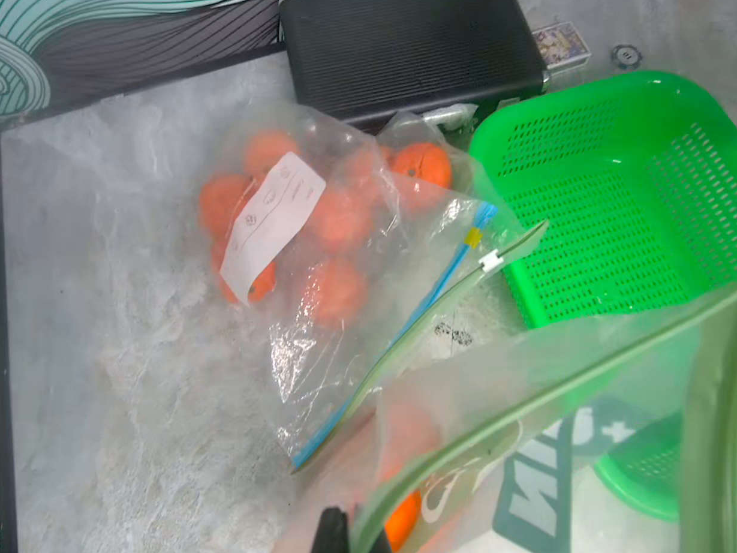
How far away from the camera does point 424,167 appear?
0.44 metres

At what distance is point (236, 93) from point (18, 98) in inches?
12.40

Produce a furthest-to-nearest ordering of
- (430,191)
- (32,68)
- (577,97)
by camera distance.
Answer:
1. (32,68)
2. (577,97)
3. (430,191)

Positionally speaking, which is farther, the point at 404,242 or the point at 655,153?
the point at 655,153

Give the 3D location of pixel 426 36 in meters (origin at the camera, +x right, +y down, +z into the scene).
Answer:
(0.070, -0.278, 0.516)

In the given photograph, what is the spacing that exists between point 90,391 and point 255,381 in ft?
0.62

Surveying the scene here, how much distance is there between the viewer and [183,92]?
568 mm

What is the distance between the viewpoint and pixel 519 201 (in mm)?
504

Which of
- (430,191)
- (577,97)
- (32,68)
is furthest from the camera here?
(32,68)

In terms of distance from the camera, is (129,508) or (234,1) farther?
(234,1)

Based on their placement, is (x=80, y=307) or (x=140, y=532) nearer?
(x=140, y=532)

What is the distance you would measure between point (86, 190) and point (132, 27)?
0.698 ft

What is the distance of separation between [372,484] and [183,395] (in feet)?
1.33

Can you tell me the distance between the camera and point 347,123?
47.5cm

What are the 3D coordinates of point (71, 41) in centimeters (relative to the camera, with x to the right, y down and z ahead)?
(-39.5, -29.0, 52.3)

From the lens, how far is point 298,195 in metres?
0.38

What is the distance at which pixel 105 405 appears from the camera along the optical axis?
0.43 meters

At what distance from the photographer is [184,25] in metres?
0.55

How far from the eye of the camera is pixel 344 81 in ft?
1.62

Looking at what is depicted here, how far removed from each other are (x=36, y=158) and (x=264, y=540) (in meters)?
0.55

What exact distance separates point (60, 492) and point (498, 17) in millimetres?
719

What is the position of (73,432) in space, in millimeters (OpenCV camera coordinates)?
(-324, 161, 418)

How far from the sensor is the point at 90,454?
1.351 feet
